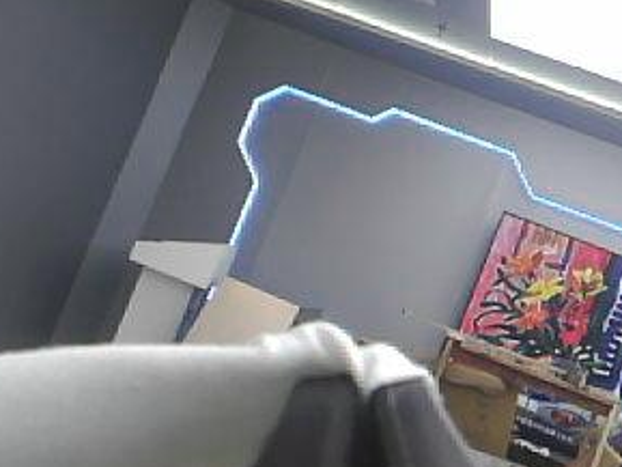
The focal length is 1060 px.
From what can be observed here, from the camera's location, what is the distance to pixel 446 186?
5.925 metres

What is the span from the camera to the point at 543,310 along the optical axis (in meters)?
5.615

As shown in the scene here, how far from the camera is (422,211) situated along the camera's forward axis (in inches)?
234.21

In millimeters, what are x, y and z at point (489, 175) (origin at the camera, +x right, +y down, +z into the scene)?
(991, -323, 5856)

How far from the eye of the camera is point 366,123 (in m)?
6.108

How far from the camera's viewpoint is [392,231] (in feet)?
19.650

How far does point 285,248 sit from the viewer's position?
6150 mm

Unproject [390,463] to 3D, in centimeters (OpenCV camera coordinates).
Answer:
(0.7, 2.1, 9.9)

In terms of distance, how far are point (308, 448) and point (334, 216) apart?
5995 millimetres

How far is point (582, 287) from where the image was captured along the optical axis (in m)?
5.567

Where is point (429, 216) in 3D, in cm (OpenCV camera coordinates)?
(66.4, -9.7, 593.7)

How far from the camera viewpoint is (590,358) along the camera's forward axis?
550.5cm

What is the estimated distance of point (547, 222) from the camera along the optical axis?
5680 mm
